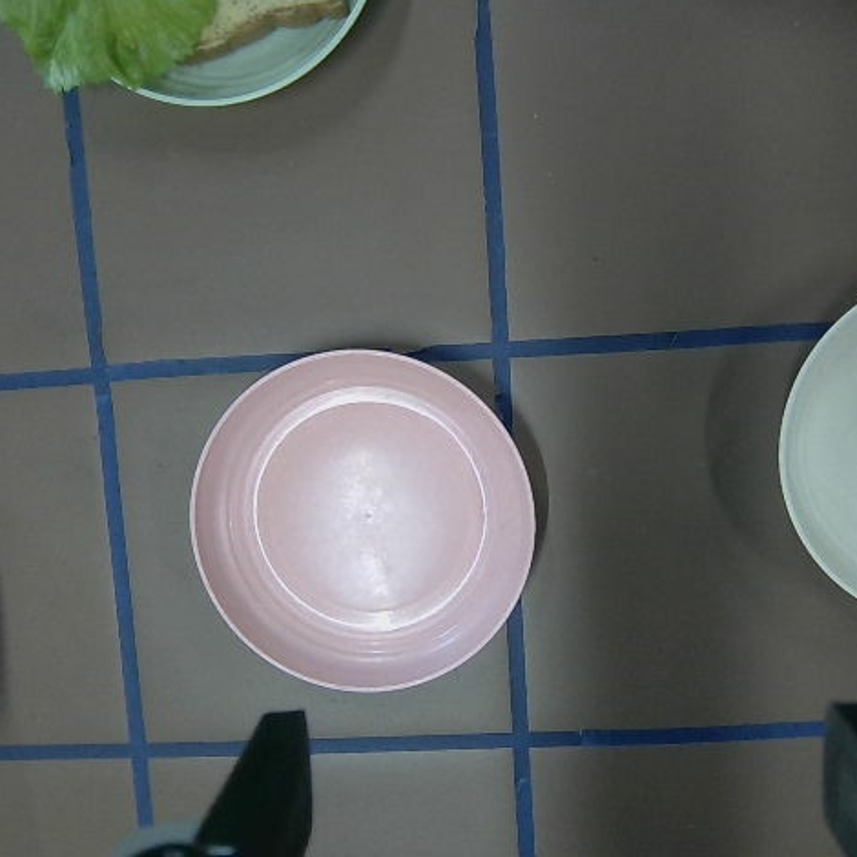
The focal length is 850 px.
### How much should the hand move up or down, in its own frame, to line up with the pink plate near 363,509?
down by 3.5 centimeters

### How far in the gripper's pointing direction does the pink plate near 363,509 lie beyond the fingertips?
34.9 centimeters

